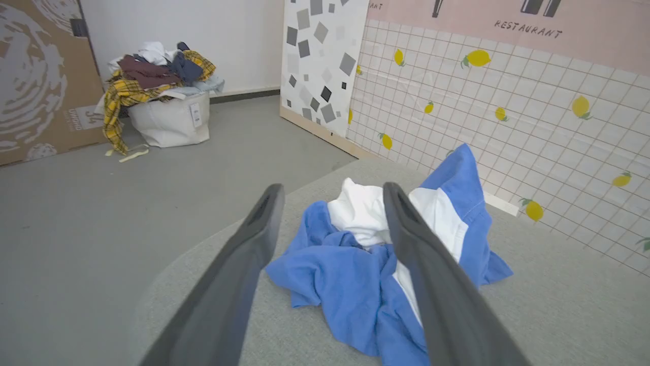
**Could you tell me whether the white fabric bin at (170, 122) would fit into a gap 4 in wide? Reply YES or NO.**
NO

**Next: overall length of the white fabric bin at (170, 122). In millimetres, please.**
About 331 mm

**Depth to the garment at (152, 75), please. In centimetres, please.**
About 97.6 cm

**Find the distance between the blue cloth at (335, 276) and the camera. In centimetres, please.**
About 25.7 cm

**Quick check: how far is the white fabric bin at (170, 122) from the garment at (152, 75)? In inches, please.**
About 8.4 in

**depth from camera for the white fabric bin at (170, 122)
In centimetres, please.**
About 111.3 cm

